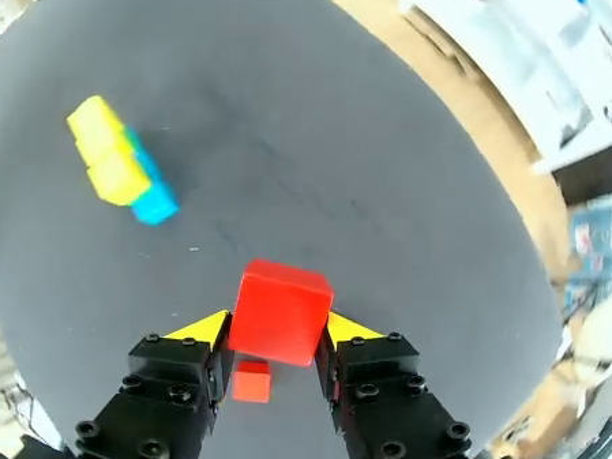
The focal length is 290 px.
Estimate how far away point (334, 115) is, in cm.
29.4
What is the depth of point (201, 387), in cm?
6.7
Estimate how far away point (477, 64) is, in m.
1.089
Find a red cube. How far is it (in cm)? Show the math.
Position in the image: (278, 313)
Edges: (236, 302), (325, 324)
Apparent size = sqrt((325 - 236)**2 + (324 - 302)**2) = 92 px
Physical size ~ 3.1 cm
Distance = focal length * physical size / apparent size = 290 * 3.1 / 92 = 9.8 cm
